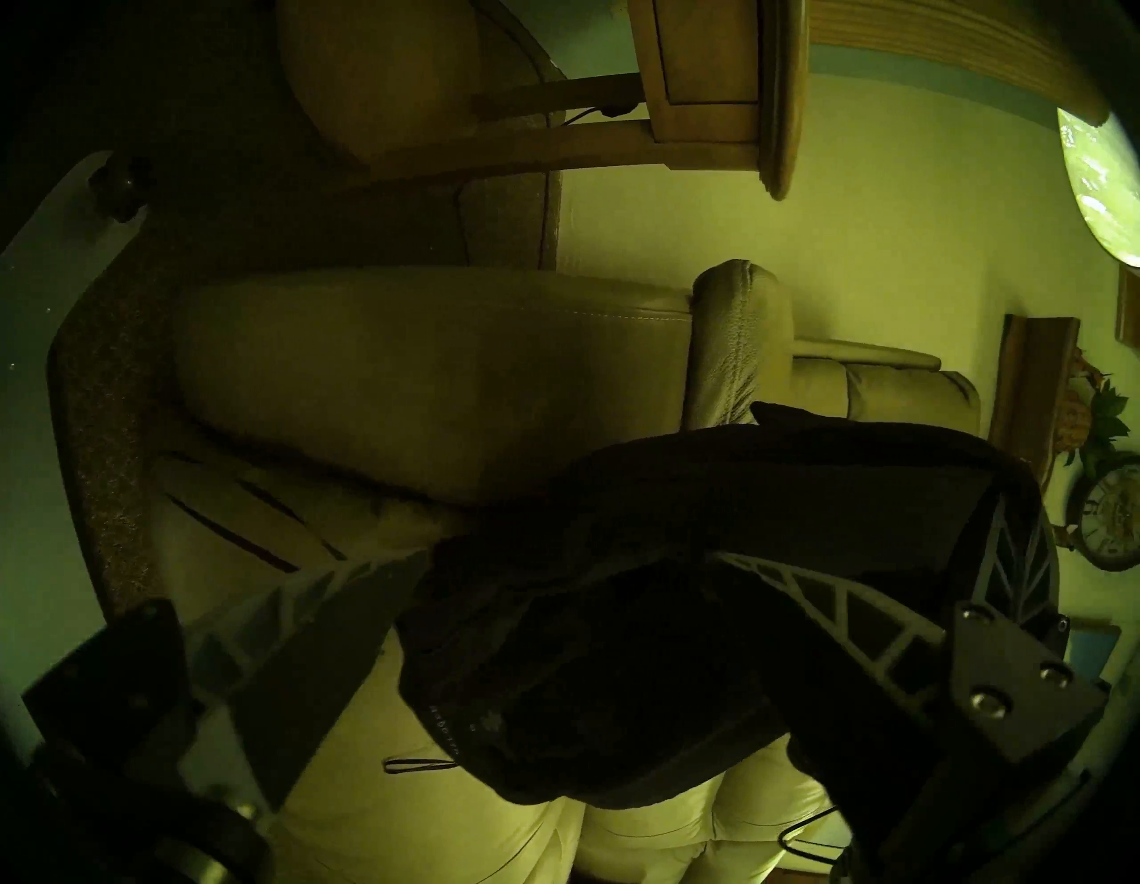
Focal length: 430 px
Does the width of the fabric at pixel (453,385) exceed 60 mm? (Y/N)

Y.

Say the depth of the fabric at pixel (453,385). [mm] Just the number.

238

